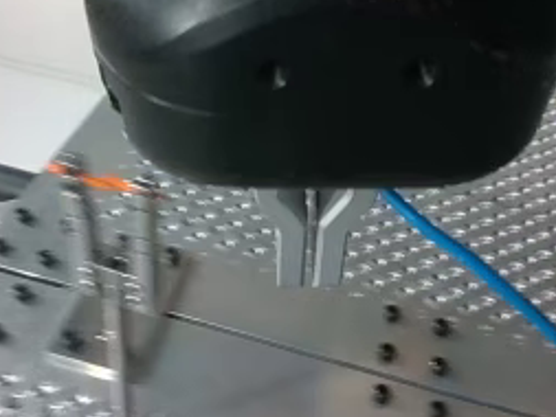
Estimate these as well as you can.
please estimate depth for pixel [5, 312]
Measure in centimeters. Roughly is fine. The camera is separated from pixel [5, 312] by 38 cm.
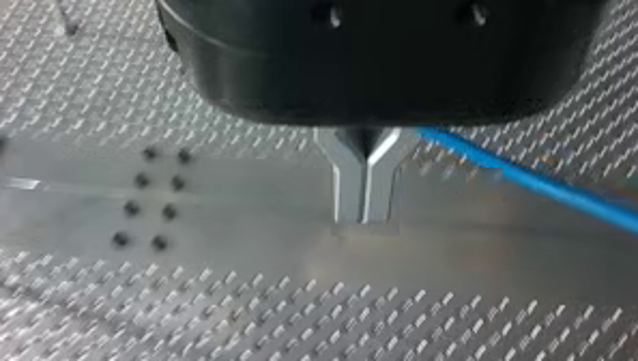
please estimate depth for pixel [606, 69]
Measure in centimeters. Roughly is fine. The camera is separated from pixel [606, 69] by 64 cm.
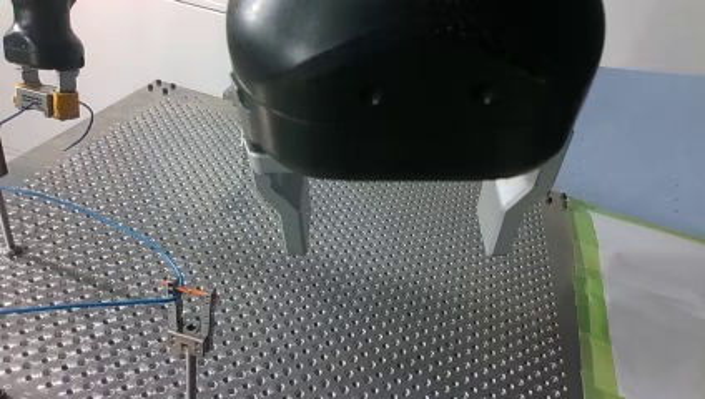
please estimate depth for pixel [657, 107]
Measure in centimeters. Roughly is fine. The camera is separated from pixel [657, 107] by 120 cm.
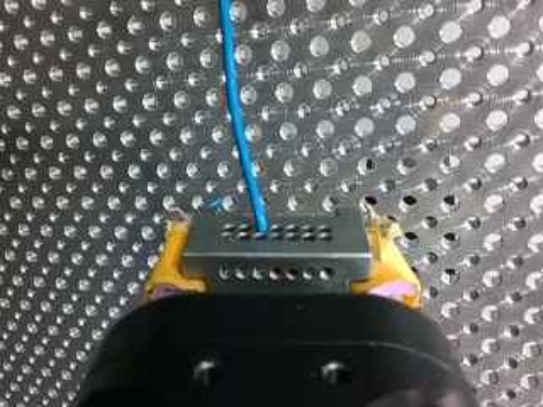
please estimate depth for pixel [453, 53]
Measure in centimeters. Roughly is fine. The camera is separated from pixel [453, 53] by 23 cm.
